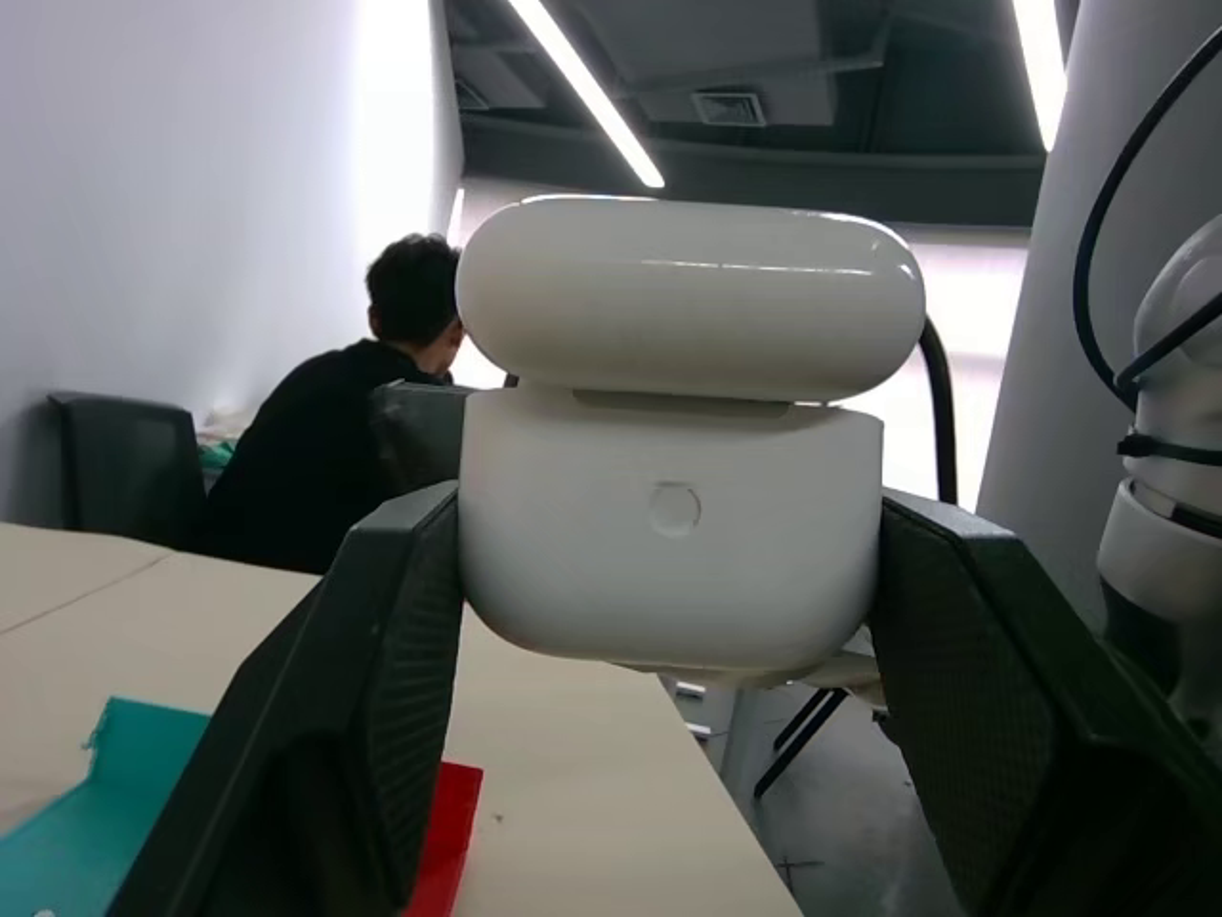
1. How wide must the gripper open to fit around the case at (673, 501)?
0.050 meters.
2. Please tell me the depth of the case at (673, 501) as seen from the camera.
0.088 meters.
